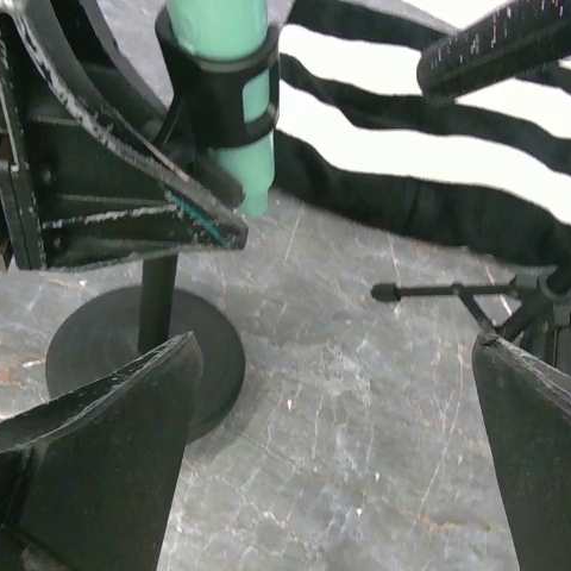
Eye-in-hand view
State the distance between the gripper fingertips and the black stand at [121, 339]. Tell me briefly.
roughly 22.2 centimetres
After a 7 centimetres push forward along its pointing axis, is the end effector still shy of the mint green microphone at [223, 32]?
Yes
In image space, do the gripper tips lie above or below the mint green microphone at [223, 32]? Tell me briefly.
The gripper tips appear below the mint green microphone at [223, 32] in the picture.
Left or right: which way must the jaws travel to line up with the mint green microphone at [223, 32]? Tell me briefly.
Hmm, left.
